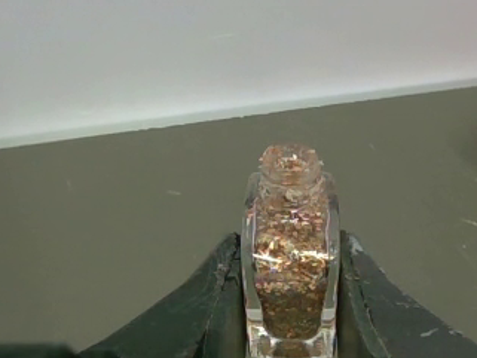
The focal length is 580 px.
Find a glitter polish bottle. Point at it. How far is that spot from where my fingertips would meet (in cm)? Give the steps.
Where the fingertips would meet: at (292, 247), depth ≈ 14.9 cm
Glitter polish bottle: at (291, 217), depth ≈ 12.1 cm
Ahead = object depth − fingertip depth = 12.1 − 14.9 = -2.8 cm
Right of the fingertips ≈ 0.0 cm
Down from the fingertips ≈ -1.0 cm
Distance = √(ahead² + right² + down²) = √((-2.8)² + 0.0² + (-1.0)²) = 3.0 cm
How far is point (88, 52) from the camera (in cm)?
52.4
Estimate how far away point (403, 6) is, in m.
0.615
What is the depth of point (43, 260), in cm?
42.3
